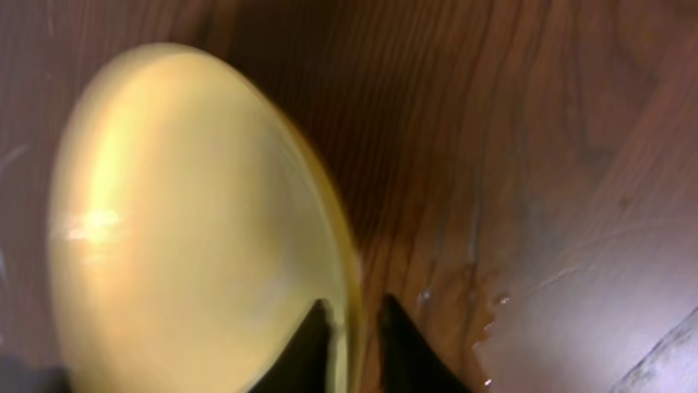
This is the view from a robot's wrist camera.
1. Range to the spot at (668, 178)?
12 centimeters
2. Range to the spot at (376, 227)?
16 centimeters
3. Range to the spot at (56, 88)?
25 centimeters
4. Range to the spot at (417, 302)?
16 centimeters
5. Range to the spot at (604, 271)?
13 centimeters
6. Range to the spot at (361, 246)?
16 centimeters
